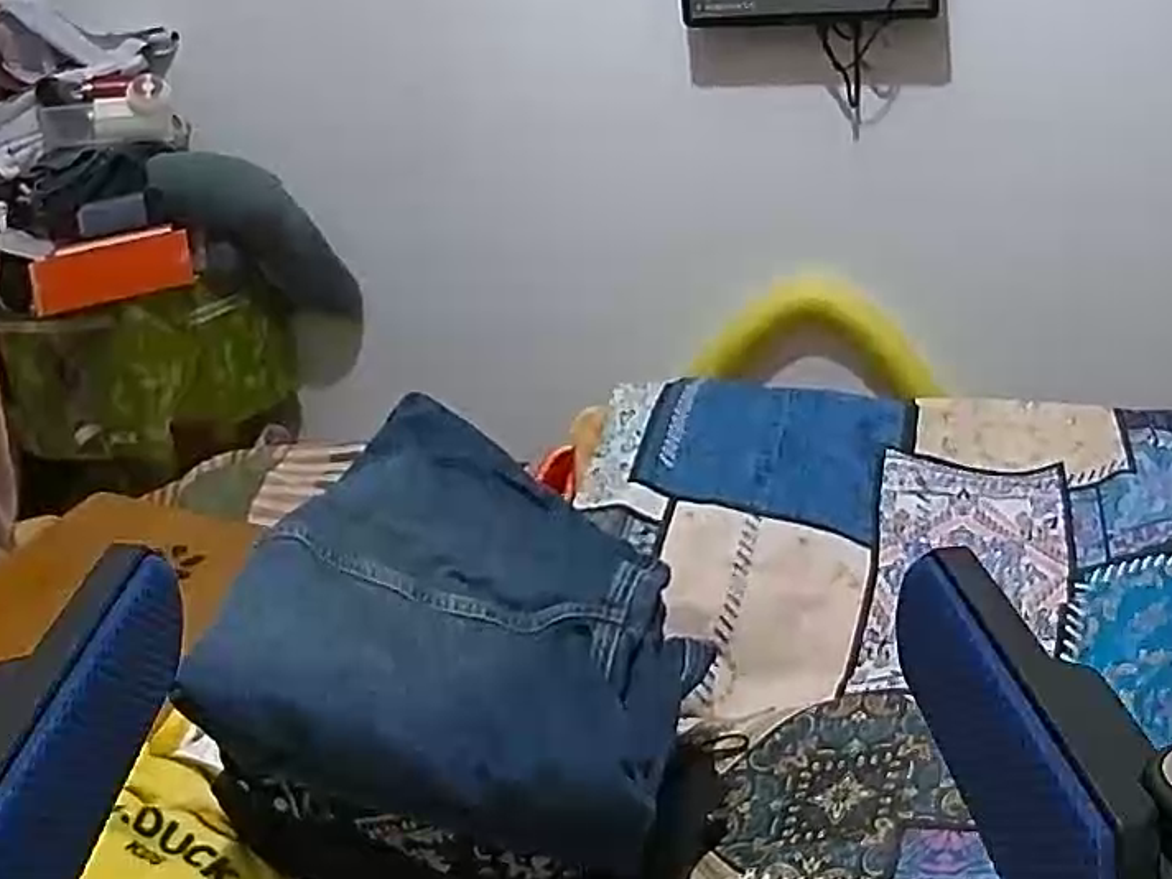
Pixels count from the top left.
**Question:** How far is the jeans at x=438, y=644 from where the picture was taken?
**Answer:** It's 48 cm away.

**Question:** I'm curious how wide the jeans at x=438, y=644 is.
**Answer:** About 24 cm.

